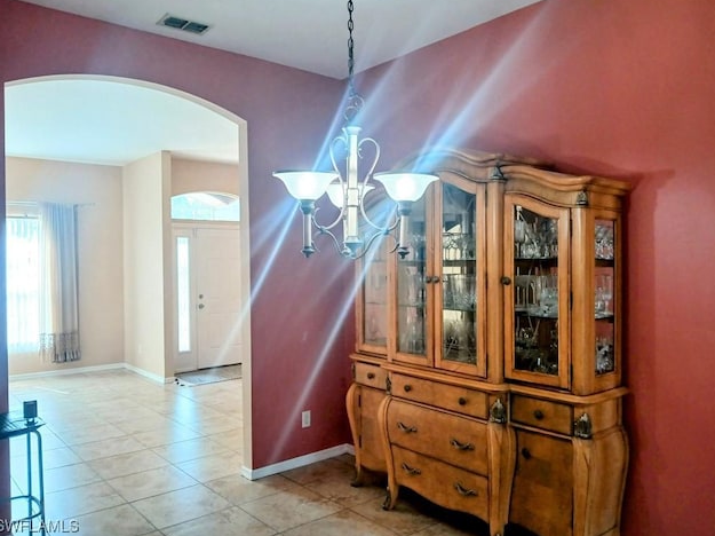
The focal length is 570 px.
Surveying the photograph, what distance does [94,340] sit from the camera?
7.96 m

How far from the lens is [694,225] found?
2548mm

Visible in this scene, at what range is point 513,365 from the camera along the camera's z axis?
9.34 ft

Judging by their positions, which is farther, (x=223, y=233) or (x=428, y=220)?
(x=223, y=233)

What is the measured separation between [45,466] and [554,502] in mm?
3587

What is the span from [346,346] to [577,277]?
223cm

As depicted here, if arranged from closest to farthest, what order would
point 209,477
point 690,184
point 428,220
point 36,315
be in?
1. point 690,184
2. point 428,220
3. point 209,477
4. point 36,315

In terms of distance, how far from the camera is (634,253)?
9.07 feet

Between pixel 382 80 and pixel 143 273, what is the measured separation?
4.91 meters

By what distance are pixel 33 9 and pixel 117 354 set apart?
19.6 feet

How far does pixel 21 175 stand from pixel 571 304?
23.9ft

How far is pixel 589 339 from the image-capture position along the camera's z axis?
2.60m

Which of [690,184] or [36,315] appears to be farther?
[36,315]

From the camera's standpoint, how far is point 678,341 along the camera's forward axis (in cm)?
261

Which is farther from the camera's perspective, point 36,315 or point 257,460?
point 36,315

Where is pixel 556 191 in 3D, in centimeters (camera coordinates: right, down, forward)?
(93, -35, 265)

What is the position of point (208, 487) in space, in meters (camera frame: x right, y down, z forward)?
(-0.98, 1.45, 3.76)

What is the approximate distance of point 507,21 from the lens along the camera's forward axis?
129 inches

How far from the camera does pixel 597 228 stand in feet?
8.81

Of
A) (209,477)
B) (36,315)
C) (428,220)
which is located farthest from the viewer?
(36,315)

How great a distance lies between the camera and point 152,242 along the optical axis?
7.38 metres

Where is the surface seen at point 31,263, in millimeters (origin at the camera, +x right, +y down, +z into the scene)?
(-4278, -53, 7460)

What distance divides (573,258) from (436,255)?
772 millimetres
